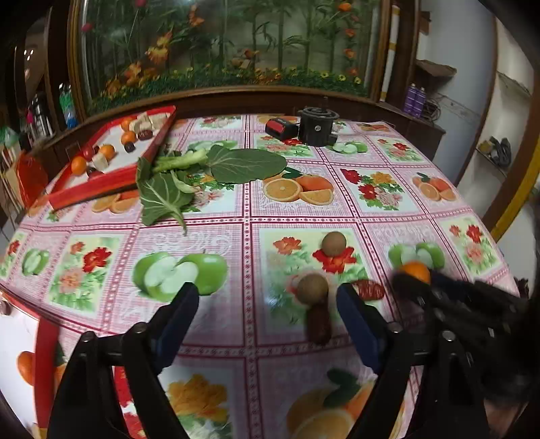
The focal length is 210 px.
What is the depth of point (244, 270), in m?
0.17
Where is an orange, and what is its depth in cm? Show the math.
Pixel: (280, 189)
Edges: (263, 188), (301, 191)
Span in the image = sqrt((301 - 263)^2 + (191 - 188)^2) = 38 px
Actual span: about 4.5 cm
Distance = focal length * actual span / span in the image = 210 * 4.5 / 38 = 24.9 cm
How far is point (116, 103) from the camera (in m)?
0.78
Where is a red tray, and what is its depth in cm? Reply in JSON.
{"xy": [115, 180], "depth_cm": 21.3}
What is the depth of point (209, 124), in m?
0.38
